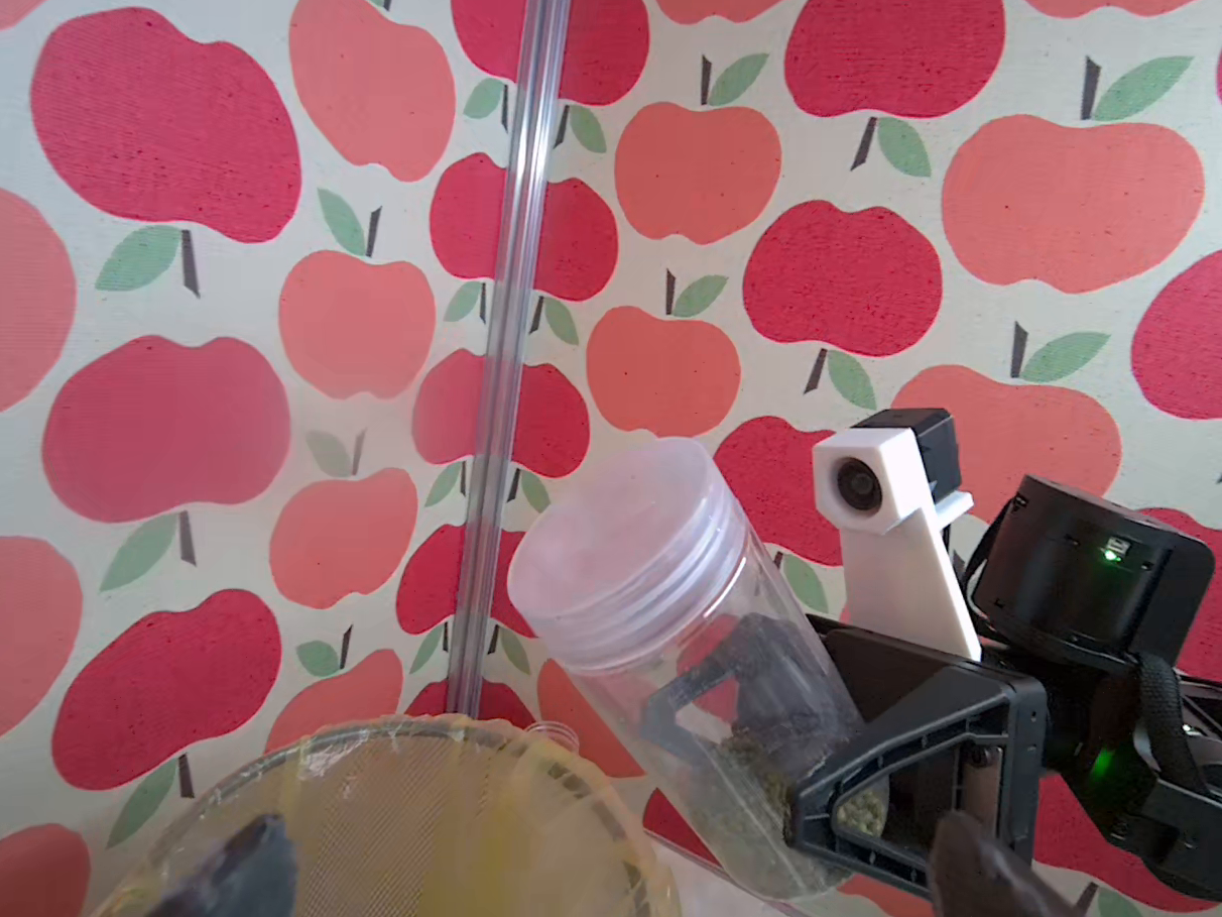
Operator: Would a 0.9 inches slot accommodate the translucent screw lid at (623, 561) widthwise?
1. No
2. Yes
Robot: 1. No
